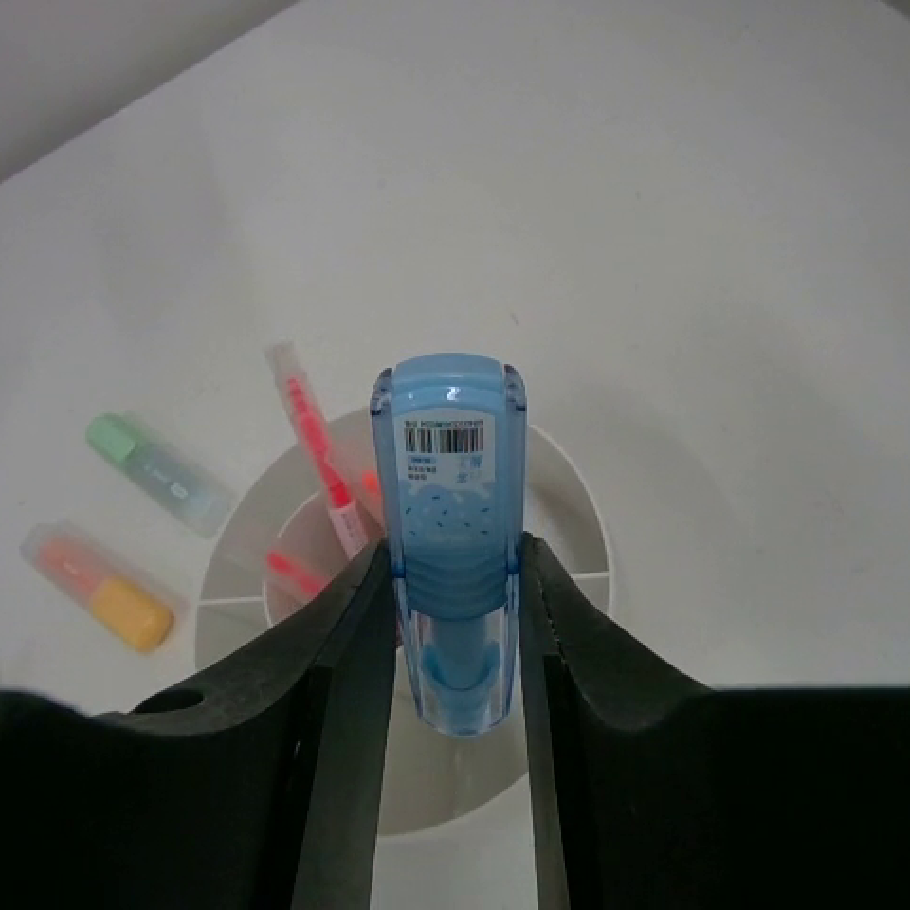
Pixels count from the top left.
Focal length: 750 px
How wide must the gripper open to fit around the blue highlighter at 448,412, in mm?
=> Something like 24 mm.
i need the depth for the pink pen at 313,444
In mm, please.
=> It's 217 mm away.
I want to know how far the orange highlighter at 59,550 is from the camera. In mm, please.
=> Its depth is about 399 mm.
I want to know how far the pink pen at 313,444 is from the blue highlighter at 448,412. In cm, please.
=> Just about 10.6 cm.
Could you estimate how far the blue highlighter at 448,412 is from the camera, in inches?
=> Around 4.8 in.
